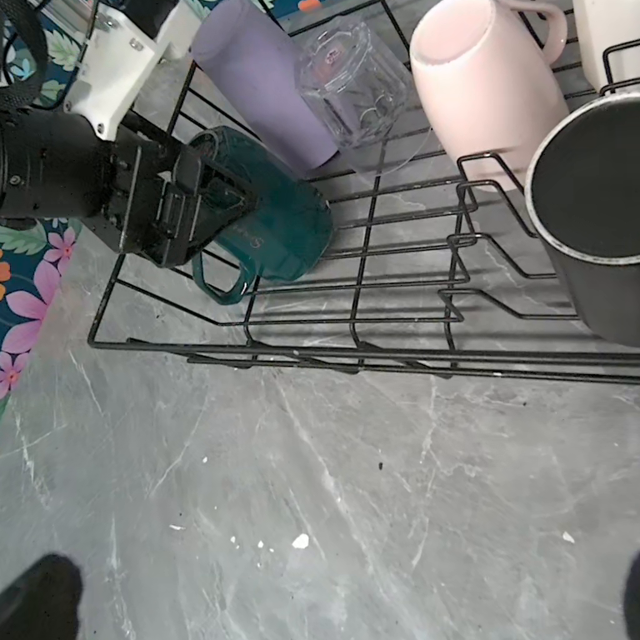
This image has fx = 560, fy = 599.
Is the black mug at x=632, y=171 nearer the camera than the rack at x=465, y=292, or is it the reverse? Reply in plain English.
In the depth comparison of the black mug at x=632, y=171 and the rack at x=465, y=292, the closer one is the black mug.
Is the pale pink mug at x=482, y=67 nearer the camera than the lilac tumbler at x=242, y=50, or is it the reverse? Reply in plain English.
In the depth comparison of the pale pink mug at x=482, y=67 and the lilac tumbler at x=242, y=50, the closer one is the pale pink mug.
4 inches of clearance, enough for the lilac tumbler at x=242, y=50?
Yes.
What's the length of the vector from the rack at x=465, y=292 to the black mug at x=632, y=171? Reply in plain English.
Taking depth into account, the rack at x=465, y=292 and the black mug at x=632, y=171 are 6.4 inches apart.
